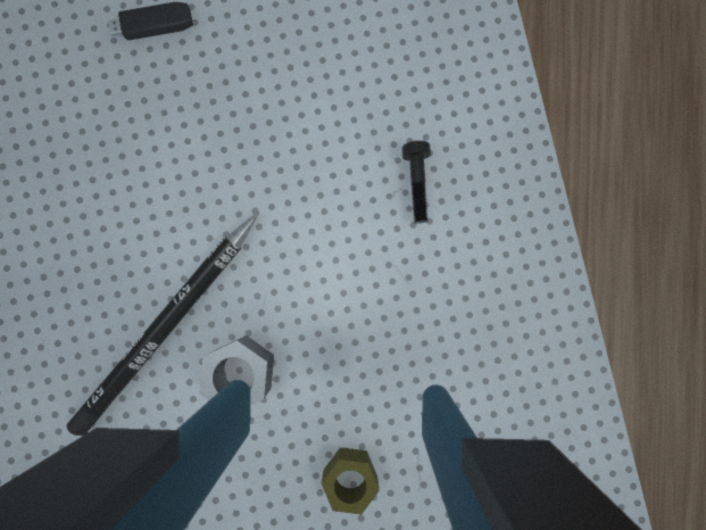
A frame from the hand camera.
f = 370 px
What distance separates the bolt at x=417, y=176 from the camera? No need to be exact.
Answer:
Roughly 8 inches.
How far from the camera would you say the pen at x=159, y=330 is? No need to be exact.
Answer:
Roughly 8 inches.
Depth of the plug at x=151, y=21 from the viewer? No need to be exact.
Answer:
Roughly 8 inches.
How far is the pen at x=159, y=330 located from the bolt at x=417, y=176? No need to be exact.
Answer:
Roughly 6 inches.
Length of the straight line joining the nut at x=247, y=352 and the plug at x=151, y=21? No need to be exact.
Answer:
Roughly 7 inches.
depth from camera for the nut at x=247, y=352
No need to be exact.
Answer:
Roughly 7 inches.
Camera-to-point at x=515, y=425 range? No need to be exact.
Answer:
Roughly 8 inches.
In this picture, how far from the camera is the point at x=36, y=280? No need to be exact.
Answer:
Roughly 8 inches.
